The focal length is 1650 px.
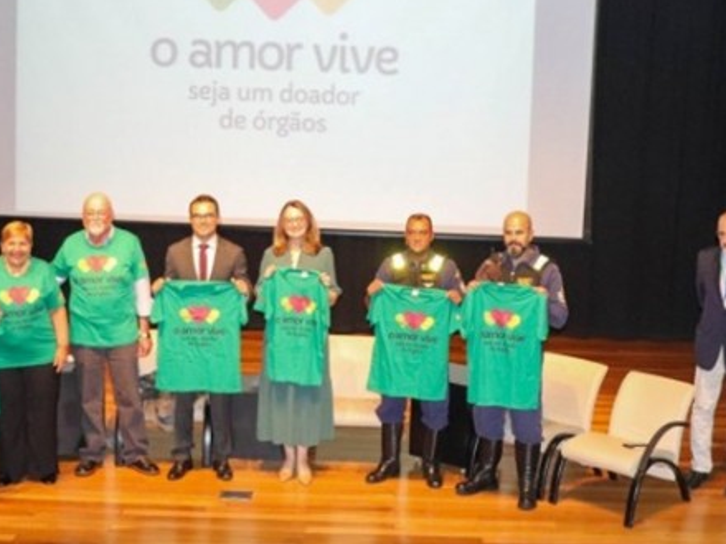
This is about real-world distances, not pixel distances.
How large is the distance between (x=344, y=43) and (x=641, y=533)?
5.33 metres

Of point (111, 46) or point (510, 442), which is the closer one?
point (510, 442)

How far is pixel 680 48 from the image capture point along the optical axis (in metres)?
13.1

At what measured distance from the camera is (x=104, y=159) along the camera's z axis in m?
12.8

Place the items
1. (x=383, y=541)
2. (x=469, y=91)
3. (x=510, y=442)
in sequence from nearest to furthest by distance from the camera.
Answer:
(x=383, y=541) → (x=510, y=442) → (x=469, y=91)

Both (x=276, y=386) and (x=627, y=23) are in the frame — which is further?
(x=627, y=23)

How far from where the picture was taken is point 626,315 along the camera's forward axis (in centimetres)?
1347

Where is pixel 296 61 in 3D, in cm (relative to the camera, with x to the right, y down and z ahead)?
(-50, -158, 1247)

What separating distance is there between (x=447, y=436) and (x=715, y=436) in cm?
202

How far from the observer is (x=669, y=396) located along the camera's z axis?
28.7 feet

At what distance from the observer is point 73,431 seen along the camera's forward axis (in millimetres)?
9468

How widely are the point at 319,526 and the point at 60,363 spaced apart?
5.68ft

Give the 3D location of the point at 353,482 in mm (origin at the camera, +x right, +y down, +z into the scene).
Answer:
(-50, 1169, 9204)

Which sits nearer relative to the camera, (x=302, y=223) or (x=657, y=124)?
(x=302, y=223)

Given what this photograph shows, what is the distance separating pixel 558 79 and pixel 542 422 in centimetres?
420

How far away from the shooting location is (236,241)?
1327 cm

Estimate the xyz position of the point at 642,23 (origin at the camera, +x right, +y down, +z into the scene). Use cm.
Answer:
(222, -197, 1300)

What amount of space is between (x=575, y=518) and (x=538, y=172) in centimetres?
449

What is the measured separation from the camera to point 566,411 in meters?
9.16

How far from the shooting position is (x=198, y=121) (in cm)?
1262

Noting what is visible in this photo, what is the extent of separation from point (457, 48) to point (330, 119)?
3.62 feet

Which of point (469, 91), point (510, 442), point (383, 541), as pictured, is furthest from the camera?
point (469, 91)

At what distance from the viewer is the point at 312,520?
8514 millimetres
